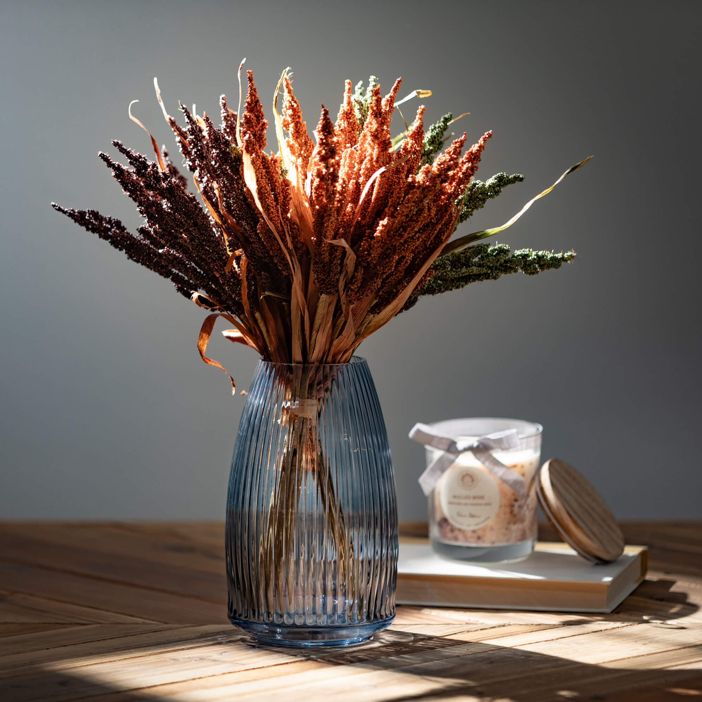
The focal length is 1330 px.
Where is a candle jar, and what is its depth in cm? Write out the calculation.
Location: (485, 496)
Endpoints: (474, 561), (496, 419)
Size in pixels = √((496 − 474)² + (561 − 419)²) = 144 px
Actual size ≈ 12.9 cm
Distance from the camera = focal length × actual size / size in pixels = 1330 × 12.9 / 144 = 119.1 cm
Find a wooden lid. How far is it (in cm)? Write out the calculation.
Location: (578, 512)
Endpoints: (543, 464), (615, 560)
Size in pixels = √((615 − 543)² + (560 − 464)²) = 120 px
Actual size ≈ 10.8 cm
Distance from the camera = focal length × actual size / size in pixels = 1330 × 10.8 / 120 = 119.7 cm
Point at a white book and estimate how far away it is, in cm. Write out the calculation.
Location: (518, 579)
Endpoints: (398, 579), (642, 579)
Size in pixels = 642 − 398 = 244 px
Actual size ≈ 21.5 cm
Distance from the camera = focal length × actual size / size in pixels = 1330 × 21.5 / 244 = 117.2 cm
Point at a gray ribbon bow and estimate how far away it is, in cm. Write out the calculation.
Location: (476, 451)
Endpoints: (409, 437), (523, 478)
Size in pixels = √((523 − 409)² + (478 − 437)²) = 121 px
Actual size ≈ 10.8 cm
Distance from the camera = focal length × actual size / size in pixels = 1330 × 10.8 / 121 = 118.7 cm
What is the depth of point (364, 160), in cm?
98.6
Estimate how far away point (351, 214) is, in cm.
97.5
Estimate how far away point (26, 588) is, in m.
1.221
